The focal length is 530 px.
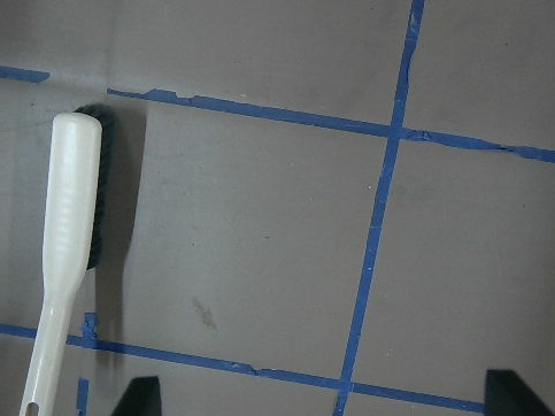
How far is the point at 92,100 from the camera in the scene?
462mm

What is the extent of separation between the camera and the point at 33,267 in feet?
1.63

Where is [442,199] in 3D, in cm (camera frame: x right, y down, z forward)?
(14.4, -0.8, 46.5)

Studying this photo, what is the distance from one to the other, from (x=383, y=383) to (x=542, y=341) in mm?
149

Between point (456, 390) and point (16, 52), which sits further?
point (456, 390)

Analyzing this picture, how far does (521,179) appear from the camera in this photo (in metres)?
0.46

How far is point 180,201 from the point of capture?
18.76 inches

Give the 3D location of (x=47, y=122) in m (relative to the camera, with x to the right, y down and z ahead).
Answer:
(-0.202, -0.075, 0.468)

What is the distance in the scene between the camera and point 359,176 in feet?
1.52

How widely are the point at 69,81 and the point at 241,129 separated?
0.15 m

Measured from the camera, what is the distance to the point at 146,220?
48.1 cm

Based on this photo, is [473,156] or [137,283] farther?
[137,283]

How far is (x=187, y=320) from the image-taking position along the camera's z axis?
499mm

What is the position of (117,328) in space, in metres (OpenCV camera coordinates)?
(-0.149, 0.112, 0.504)

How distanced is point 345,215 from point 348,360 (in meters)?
0.14

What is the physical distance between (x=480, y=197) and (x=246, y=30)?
0.25m

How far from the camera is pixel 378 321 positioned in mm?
490

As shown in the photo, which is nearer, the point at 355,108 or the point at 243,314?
the point at 355,108

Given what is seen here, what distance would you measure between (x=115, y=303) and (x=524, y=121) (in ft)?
1.30

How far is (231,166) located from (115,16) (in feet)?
0.52

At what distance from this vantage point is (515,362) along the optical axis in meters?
0.49
